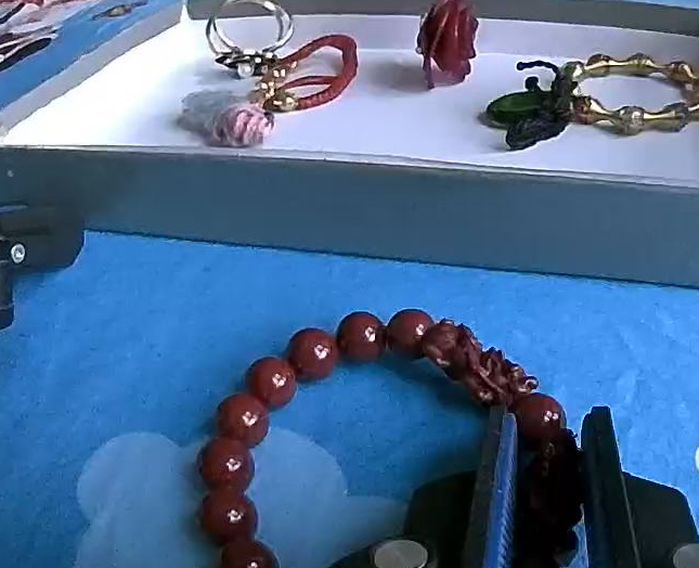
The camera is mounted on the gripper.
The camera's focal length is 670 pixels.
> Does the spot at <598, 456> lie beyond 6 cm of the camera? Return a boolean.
true
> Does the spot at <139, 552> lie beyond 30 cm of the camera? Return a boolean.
false
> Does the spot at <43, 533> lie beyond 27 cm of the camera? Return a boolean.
false
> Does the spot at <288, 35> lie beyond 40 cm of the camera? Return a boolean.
false
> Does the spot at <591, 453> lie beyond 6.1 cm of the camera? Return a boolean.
true
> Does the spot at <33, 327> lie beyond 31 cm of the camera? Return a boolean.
false
